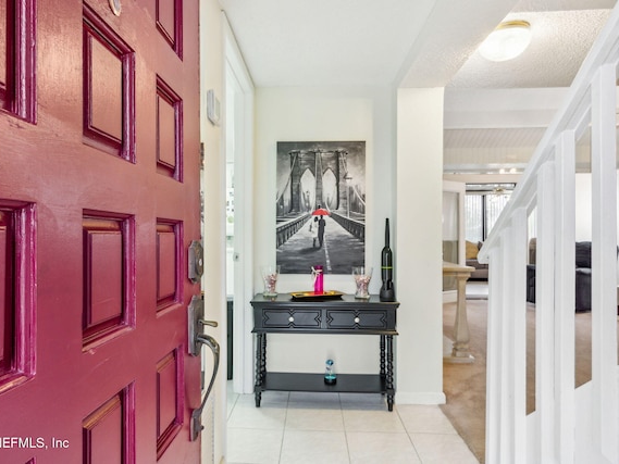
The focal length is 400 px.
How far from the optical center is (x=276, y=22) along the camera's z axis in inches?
86.2

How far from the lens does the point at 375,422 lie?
2601mm

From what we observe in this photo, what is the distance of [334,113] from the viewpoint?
311 centimetres

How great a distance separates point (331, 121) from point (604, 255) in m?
2.35

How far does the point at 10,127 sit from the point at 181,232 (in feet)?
1.70

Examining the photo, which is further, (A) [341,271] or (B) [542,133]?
(B) [542,133]

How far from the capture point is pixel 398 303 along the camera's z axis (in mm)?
2759

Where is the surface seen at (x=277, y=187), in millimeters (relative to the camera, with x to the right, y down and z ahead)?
(-245, -345, 3113)

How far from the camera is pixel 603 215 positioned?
1019 millimetres

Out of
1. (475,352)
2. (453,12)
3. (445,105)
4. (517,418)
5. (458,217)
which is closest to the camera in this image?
(517,418)

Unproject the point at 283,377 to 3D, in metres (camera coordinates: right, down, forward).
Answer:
(-0.19, 1.07, 2.95)

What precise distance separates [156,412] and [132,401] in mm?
114

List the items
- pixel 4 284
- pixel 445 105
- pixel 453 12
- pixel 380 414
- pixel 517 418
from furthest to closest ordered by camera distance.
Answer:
pixel 445 105
pixel 380 414
pixel 453 12
pixel 517 418
pixel 4 284

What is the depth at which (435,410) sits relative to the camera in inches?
110

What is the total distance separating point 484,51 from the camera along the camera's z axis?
2.74 meters

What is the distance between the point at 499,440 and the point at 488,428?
0.11m

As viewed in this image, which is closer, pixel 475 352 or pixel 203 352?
pixel 203 352

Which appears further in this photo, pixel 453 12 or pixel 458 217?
pixel 458 217

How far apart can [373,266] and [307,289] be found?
1.77ft

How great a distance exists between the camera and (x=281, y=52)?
2.54 m

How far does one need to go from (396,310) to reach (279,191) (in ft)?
4.05

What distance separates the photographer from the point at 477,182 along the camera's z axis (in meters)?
7.97

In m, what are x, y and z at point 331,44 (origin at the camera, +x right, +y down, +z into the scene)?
(0.13, -1.14, 2.45)
